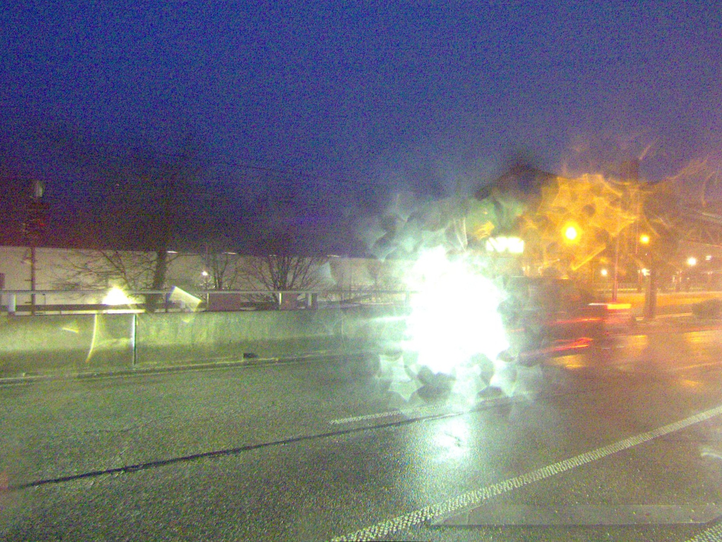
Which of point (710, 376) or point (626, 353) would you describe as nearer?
point (710, 376)

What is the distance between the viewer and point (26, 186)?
12814 mm

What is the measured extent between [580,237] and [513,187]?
489 inches

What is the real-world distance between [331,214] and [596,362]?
2499 cm

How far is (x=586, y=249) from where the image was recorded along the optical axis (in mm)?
14453

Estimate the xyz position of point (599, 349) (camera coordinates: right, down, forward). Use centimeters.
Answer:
(450, 143, 815)

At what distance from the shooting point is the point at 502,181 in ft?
80.9

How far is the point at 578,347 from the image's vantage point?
738 centimetres

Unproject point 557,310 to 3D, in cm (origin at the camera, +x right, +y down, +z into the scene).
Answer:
(316, 61, 700)

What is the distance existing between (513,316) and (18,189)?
1338cm

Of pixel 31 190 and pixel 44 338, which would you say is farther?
pixel 31 190

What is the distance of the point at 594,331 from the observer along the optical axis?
7.50 metres

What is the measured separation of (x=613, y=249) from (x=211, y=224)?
2239 cm

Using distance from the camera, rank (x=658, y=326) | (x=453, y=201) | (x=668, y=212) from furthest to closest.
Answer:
(x=453, y=201), (x=668, y=212), (x=658, y=326)

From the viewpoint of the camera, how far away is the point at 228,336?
7.72 metres

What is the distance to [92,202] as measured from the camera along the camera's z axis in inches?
1051

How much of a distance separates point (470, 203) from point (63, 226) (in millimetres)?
22621

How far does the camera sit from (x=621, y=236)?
528 inches

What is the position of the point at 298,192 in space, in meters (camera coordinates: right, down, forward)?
(-4.25, -5.13, 30.73)

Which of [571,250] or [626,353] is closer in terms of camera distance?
[626,353]

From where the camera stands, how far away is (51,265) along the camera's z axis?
134 ft

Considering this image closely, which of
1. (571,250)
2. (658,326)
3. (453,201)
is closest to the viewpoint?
(658,326)

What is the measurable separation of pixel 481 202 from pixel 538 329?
22201 millimetres
